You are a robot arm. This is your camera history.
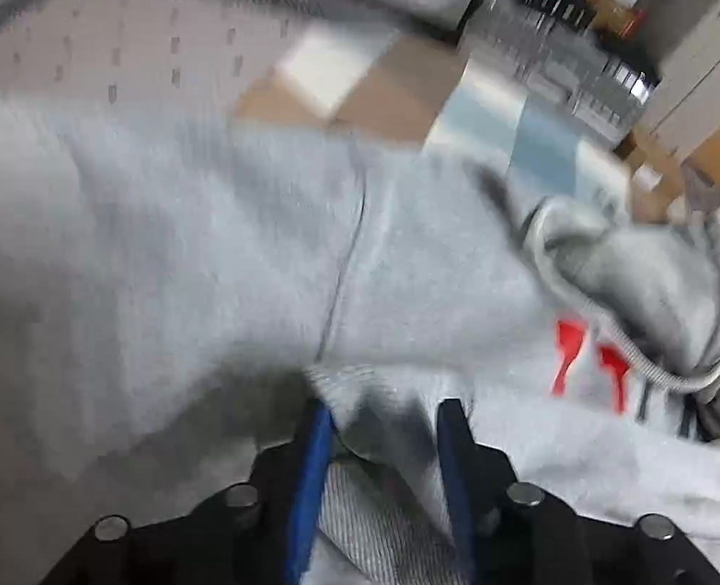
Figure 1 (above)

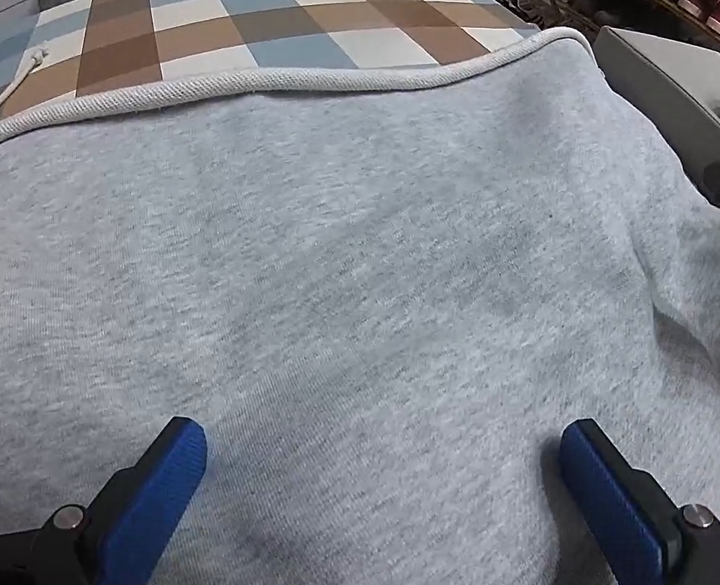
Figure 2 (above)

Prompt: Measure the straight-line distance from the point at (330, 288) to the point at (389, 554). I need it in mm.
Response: 75 mm.

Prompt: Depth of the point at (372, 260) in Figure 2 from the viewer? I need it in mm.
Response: 135 mm.

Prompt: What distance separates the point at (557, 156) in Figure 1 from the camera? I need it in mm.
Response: 304 mm.

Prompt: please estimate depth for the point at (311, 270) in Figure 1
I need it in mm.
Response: 191 mm.

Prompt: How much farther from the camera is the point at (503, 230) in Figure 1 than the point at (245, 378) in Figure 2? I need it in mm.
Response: 118 mm.

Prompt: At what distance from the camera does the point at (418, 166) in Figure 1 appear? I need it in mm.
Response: 240 mm.

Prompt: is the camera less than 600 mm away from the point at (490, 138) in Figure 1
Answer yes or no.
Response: Yes.

